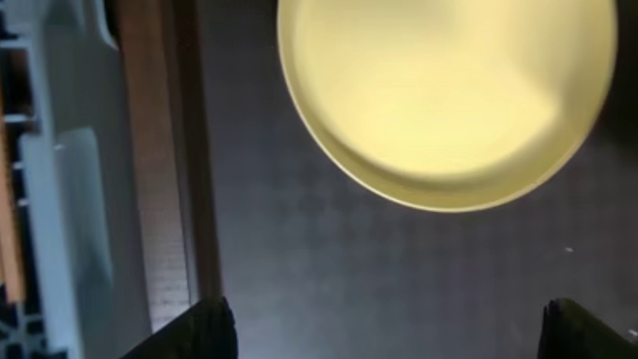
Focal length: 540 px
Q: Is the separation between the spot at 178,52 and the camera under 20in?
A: yes
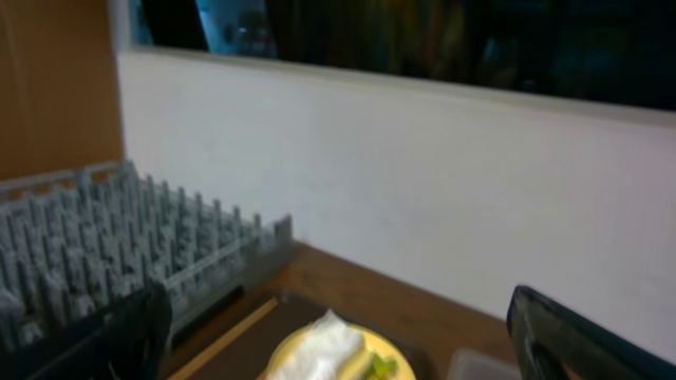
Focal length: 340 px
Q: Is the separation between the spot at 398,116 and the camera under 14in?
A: no
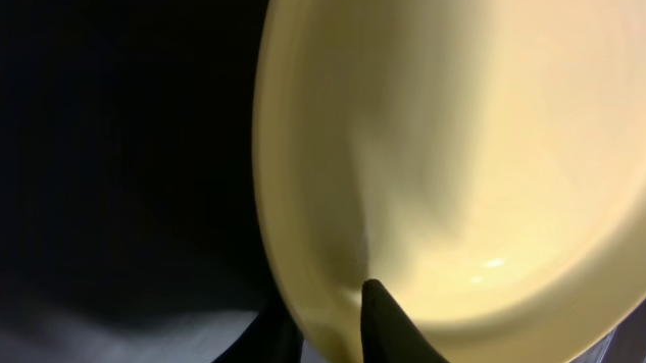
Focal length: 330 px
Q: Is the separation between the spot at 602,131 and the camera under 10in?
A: yes
